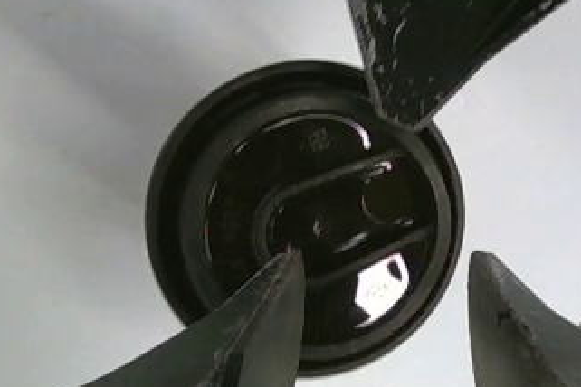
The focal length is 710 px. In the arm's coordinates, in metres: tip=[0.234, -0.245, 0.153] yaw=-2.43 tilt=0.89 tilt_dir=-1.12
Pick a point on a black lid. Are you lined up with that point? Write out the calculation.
Black lid: at (283, 161)
Going straight down, the gripper lands at: (338, 248)
Offset right in the picture ≈ -0.014 m
Offset up in the picture ≈ 0.023 m
Picture right, in the arm's axes = (cos(yaw), sin(yaw)) = (cos(-2.43), sin(-2.43)) = (-0.757, -0.653)
Picture up, in the arm's axes = (-sin(yaw), cos(yaw)) = (0.653, -0.757)
Move = offset right × picture right + offset up × picture up = -0.014 × (-0.757, -0.653) + 0.023 × (0.653, -0.757) = (0.026, -0.008) m
Target = tip + move = (0.234, -0.245) + (0.026, -0.008) = (0.260, -0.253) m
Length of the move = √(0.026² + (-0.008)²) = 0.027 m
Lined up (within 0.02 m)? 0.027 ≥ 0.02, so no
